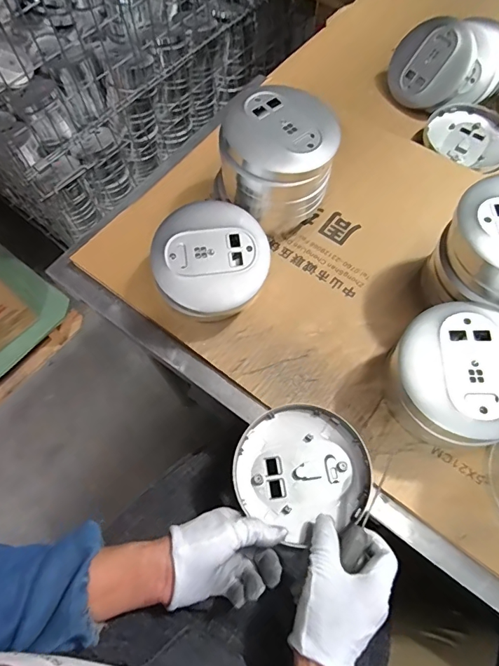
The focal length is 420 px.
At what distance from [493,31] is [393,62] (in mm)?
151

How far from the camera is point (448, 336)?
1.328ft

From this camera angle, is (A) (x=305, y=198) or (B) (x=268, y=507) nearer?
(B) (x=268, y=507)

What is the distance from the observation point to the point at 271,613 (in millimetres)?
398

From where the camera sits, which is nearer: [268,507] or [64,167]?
[268,507]

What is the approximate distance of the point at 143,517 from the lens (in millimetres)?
479

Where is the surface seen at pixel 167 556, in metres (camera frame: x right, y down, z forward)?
(-0.068, 0.187, 0.354)

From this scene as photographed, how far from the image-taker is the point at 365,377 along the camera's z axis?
48.6 centimetres

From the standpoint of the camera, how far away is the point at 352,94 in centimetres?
71.9

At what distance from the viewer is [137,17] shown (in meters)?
1.264

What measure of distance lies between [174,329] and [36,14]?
1.155m

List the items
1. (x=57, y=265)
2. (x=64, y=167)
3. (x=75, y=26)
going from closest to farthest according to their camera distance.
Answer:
(x=57, y=265) < (x=64, y=167) < (x=75, y=26)

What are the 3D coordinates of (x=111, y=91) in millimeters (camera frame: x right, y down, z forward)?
(-361, -633, 1109)

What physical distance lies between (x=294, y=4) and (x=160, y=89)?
0.502 metres

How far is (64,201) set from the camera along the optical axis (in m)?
1.084

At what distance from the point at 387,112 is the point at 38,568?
77.2 cm

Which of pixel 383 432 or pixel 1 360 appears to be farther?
pixel 1 360

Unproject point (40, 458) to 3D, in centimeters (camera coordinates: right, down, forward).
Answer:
(-55.0, 33.1, 111.1)

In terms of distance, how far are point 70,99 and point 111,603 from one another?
1186 mm

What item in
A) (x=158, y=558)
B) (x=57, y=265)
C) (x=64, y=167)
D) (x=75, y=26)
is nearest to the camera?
(x=158, y=558)

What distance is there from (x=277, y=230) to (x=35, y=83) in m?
0.968

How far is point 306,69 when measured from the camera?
744mm

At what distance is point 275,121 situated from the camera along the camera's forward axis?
47.3cm
